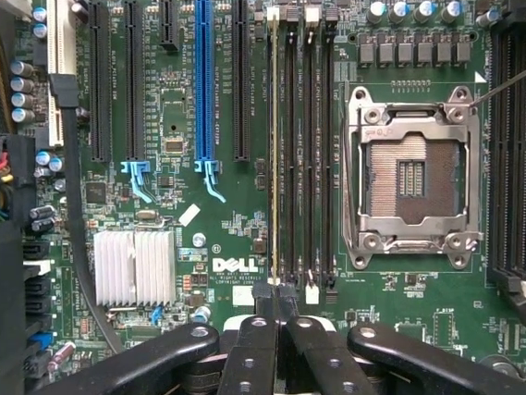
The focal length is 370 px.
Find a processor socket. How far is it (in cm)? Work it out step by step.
Position in the image: (411, 154)
Endpoints: (411, 104), (412, 254)
Size in pixels = √((412 − 411)² + (254 − 104)²) = 150 px
Actual size ≈ 8.4 cm
Depth = focal length × actual size ÷ size in pixels = 370 × 8.4 ÷ 150 = 20.7 cm
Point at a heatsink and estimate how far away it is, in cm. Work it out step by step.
Position in the image: (134, 262)
Endpoints: (94, 268), (174, 268)
Size in pixels = 174 − 94 = 80 px
Actual size ≈ 4.6 cm
Depth = focal length × actual size ÷ size in pixels = 370 × 4.6 ÷ 80 = 21.3 cm
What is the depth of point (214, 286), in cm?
21.6
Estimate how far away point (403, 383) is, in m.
0.09
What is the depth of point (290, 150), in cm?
20.9
